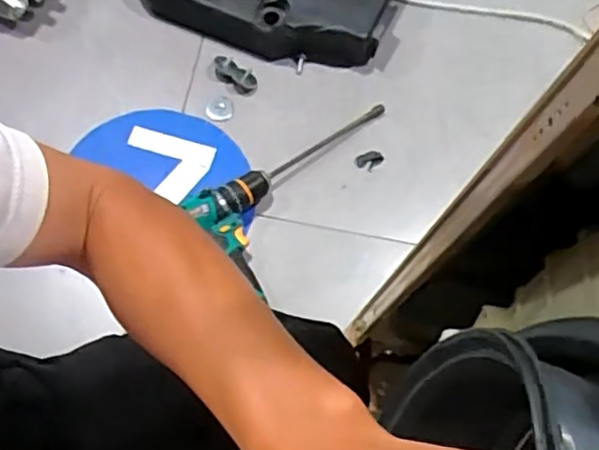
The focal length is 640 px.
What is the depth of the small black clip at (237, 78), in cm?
102.6
